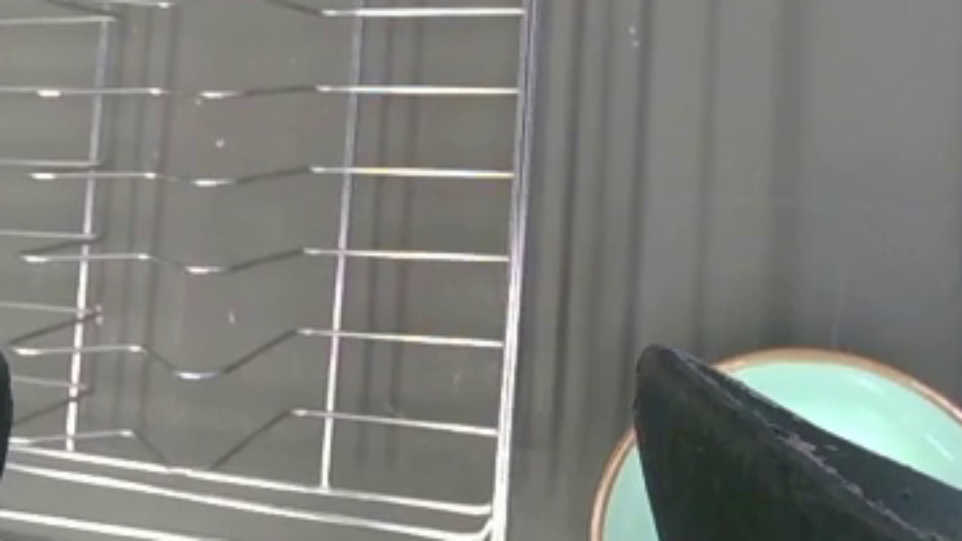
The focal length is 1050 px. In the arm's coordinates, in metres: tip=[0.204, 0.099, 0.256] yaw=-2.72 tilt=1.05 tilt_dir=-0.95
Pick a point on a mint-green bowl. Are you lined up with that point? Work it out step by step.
Mint-green bowl: pixel (859, 401)
Going straight down, the gripper lands at: (550, 371)
Offset right in the picture ≈ 0.096 m
Offset up in the picture ≈ -0.009 m
Picture right, in the arm's axes = (cos(yaw), sin(yaw)) = (cos(-2.72), sin(-2.72)) = (-0.912, -0.409)
Picture up, in the arm's axes = (-sin(yaw), cos(yaw)) = (0.409, -0.912)
Move = offset right × picture right + offset up × picture up = 0.096 × (-0.912, -0.409) + (-0.009) × (0.409, -0.912) = (-0.091, -0.031) m
Goal = tip + move = (0.204, 0.099) + (-0.091, -0.031) = (0.113, 0.068) m
Length of the move = √((-0.091)² + (-0.031)²) = 0.096 m
Lined up (within 0.02 m)? 0.096 ≥ 0.02, so no
